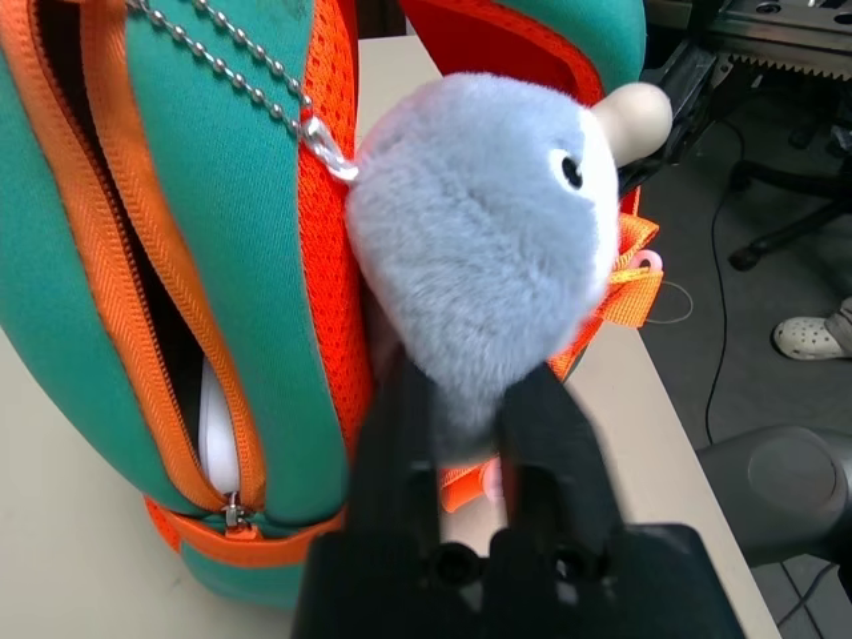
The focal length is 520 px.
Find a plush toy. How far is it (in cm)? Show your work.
Location: (479, 226)
Edges: (349, 193), (602, 296)
Size in pixels = √((602 - 349)² + (296 - 193)²) = 273 px
Actual size ≈ 5.5 cm
Distance = focal length · actual size / size in pixels = 520 · 5.5 / 273 = 10.5 cm
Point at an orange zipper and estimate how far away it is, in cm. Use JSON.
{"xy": [159, 333], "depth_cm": 11.9}
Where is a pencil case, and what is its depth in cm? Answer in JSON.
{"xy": [216, 433], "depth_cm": 13.4}
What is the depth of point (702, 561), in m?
0.062
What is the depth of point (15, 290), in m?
0.108
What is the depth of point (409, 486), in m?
0.073
